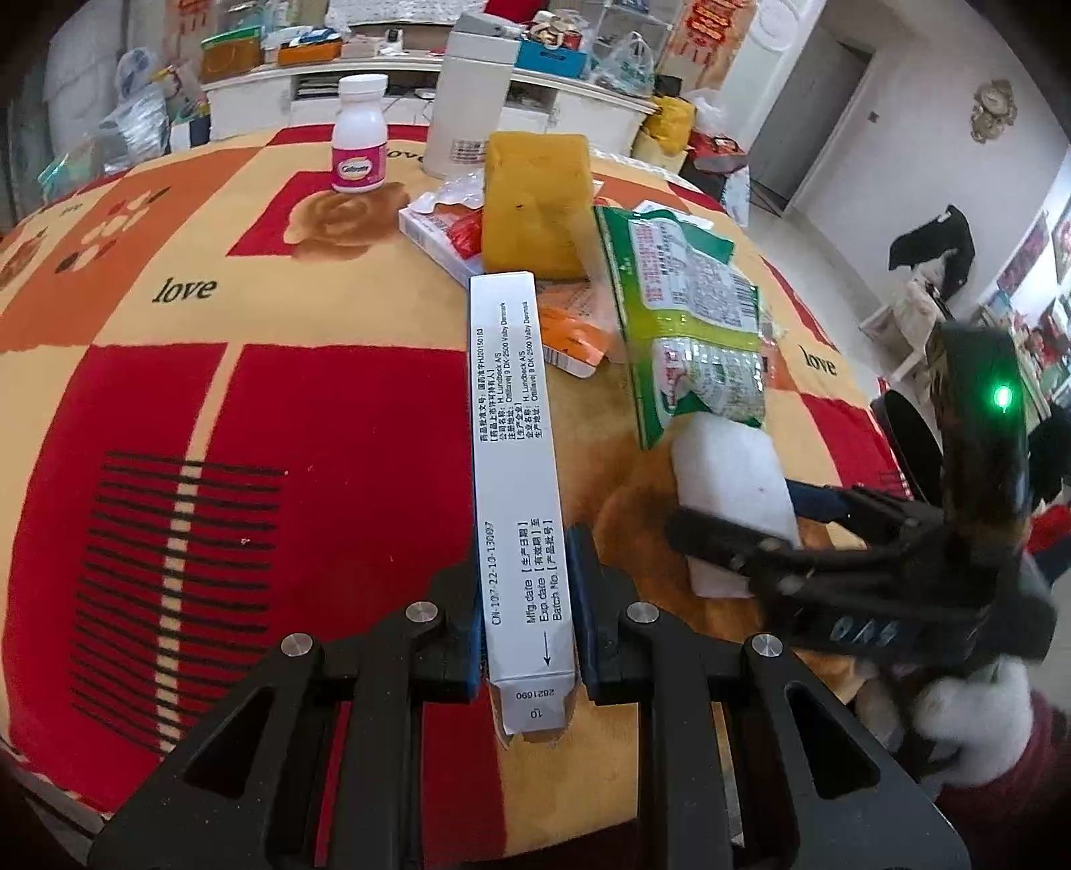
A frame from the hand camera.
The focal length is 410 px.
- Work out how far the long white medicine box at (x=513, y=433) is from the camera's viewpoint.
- 10.1 cm
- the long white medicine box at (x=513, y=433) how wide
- 2.0 cm
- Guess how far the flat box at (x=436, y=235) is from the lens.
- 23.9 cm
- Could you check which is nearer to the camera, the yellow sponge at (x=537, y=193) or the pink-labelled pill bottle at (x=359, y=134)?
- The yellow sponge
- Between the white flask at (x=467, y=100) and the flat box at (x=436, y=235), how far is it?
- 16.3 cm
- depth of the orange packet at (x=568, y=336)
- 20.9 cm
